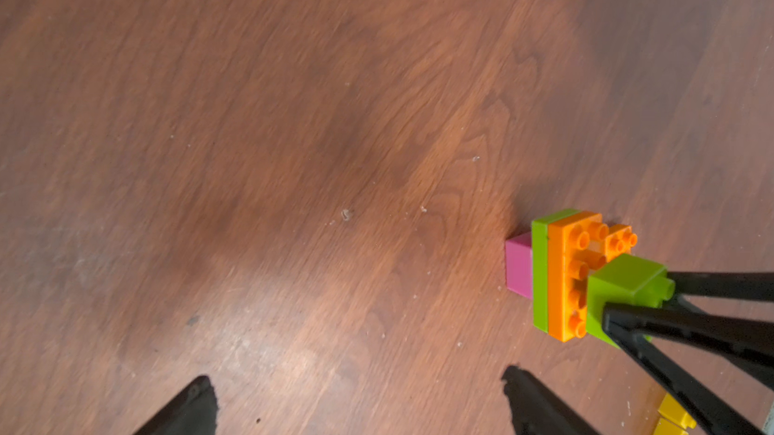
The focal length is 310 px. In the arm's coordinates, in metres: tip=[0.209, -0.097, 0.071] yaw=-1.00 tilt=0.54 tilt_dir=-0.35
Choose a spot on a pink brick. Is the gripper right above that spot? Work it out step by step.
Pink brick: pixel (518, 268)
Where the gripper would land: (309, 298)
Error right in the picture ≈ 0.129 m
Error up in the picture ≈ -0.002 m
Picture right, in the arm's axes = (cos(yaw), sin(yaw)) = (cos(-1.00), sin(-1.00)) = (0.540, -0.841)
Picture up, in the arm's axes = (-sin(yaw), cos(yaw)) = (0.841, 0.540)
Move = error right · picture right + error up · picture up = 0.129 · (0.540, -0.841) + (-0.002) · (0.841, 0.540) = (0.068, -0.110) m
Target = tip + move = (0.209, -0.097) + (0.068, -0.110) = (0.277, -0.207) m
Distance to move = √(0.068² + (-0.110)²) = 0.129 m
Lined up (within 0.02 m)? 0.129 ≥ 0.02, so no
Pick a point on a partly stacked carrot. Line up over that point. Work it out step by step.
Partly stacked carrot: pixel (559, 275)
Where the gripper would land: (309, 298)
Error right in the picture ≈ 0.127 m
Error up in the picture ≈ 0.004 m
Picture right, in the arm's axes = (cos(yaw), sin(yaw)) = (cos(-1.00), sin(-1.00)) = (0.540, -0.841)
Picture up, in the arm's axes = (-sin(yaw), cos(yaw)) = (0.841, 0.540)
Move = error right · picture right + error up · picture up = 0.127 · (0.540, -0.841) + 0.004 · (0.841, 0.540) = (0.072, -0.105) m
Target = tip + move = (0.209, -0.097) + (0.072, -0.105) = (0.281, -0.202) m
Distance to move = √(0.072² + (-0.105)²) = 0.127 m
Lined up before moving (within 0.02 m)? 0.127 ≥ 0.02, so no
